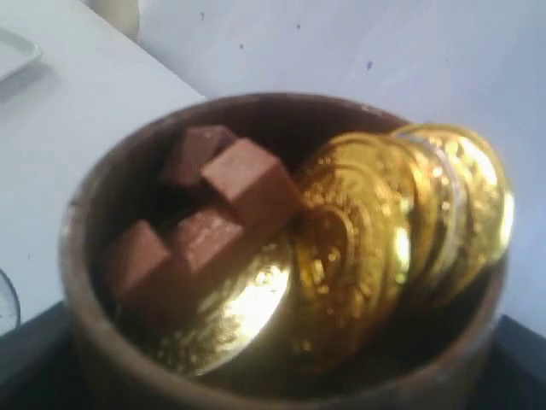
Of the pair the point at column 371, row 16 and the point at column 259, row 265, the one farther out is the point at column 371, row 16.
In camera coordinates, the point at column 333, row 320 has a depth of 3.0 in.
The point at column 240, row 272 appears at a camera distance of 3.2 in.
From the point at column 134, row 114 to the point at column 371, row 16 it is 12.0 in.
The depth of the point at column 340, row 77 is 19.5 in.
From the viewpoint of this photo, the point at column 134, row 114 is 20.9 in away.
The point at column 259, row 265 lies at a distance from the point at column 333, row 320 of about 0.7 in.
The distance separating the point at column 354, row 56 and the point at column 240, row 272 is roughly 17.3 in.
